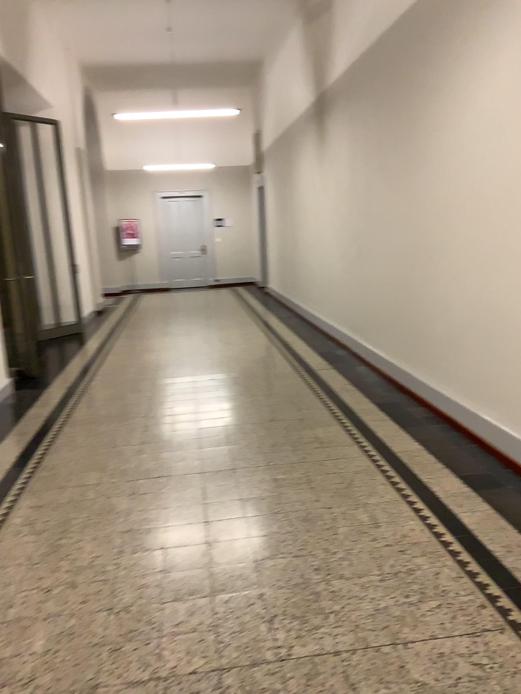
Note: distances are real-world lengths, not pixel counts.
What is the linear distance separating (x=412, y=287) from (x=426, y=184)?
78 centimetres

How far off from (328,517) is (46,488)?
1.65 m

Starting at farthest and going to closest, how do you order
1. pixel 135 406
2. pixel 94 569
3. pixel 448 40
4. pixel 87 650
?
pixel 135 406 > pixel 448 40 > pixel 94 569 > pixel 87 650

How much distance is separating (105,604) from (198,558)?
44cm

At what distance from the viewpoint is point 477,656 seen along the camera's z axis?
191 cm

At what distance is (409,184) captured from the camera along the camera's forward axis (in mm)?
4320

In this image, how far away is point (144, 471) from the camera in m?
3.49

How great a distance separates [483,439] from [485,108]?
75.8 inches

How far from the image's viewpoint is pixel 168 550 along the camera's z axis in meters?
2.62

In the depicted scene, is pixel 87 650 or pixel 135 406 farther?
pixel 135 406

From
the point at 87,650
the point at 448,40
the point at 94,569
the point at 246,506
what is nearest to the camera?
the point at 87,650

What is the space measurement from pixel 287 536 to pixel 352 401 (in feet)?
6.76

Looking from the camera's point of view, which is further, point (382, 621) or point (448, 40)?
point (448, 40)

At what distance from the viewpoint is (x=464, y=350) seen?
368 centimetres

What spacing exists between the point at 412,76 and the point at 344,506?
3096 millimetres

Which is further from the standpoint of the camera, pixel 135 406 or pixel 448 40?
pixel 135 406

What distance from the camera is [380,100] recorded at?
192 inches

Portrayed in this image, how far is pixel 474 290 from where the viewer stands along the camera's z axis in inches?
136

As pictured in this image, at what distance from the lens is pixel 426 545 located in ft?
8.42

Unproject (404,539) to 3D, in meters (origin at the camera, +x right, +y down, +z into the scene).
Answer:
(0.66, 0.91, 2.62)

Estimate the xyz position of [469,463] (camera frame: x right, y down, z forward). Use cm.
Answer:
(122, 72, 333)

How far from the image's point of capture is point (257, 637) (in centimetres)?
205

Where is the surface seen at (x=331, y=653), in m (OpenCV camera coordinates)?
(0.24, 1.06, 1.95)
